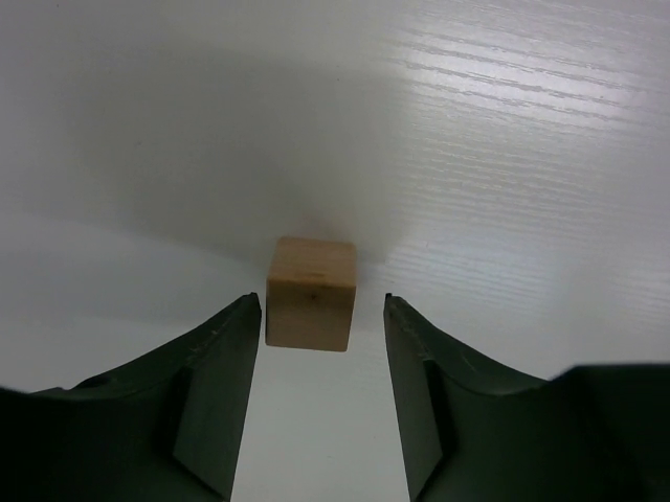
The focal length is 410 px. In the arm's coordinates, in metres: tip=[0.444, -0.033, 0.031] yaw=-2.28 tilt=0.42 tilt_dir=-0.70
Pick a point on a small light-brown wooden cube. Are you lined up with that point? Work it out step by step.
Small light-brown wooden cube: pixel (310, 293)
Spot straight below the gripper: (320, 302)
Offset right in the image ≈ -0.002 m
Offset up in the image ≈ 0.013 m
Image right, in the arm's axes = (cos(yaw), sin(yaw)) = (cos(-2.28), sin(-2.28)) = (-0.651, -0.759)
Image up, in the arm's axes = (-sin(yaw), cos(yaw)) = (0.759, -0.651)
Move = offset right * image right + offset up * image up = -0.002 * (-0.651, -0.759) + 0.013 * (0.759, -0.651) = (0.011, -0.007) m
Goal = tip + move = (0.444, -0.033) + (0.011, -0.007) = (0.455, -0.040) m
Distance to move = sqrt(0.011^2 + (-0.007)^2) = 0.013 m
Lined up (within 0.02 m)? 0.013 < 0.02, so yes
